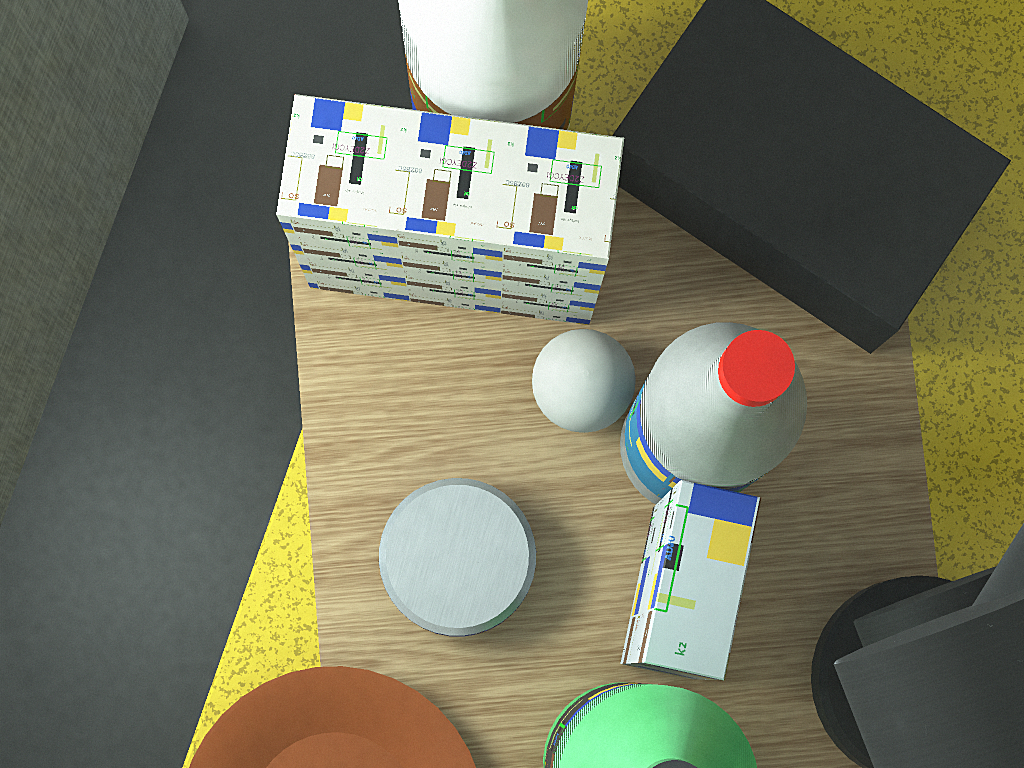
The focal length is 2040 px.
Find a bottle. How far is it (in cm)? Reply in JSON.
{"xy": [714, 411], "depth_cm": 90.7}
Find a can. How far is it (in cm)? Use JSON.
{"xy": [457, 557], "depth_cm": 109.8}
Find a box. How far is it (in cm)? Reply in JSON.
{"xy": [691, 582], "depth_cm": 96.7}
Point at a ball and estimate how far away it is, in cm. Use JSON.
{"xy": [583, 380], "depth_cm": 109.1}
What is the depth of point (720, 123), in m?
1.086
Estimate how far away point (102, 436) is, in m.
1.862
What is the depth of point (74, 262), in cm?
180.1
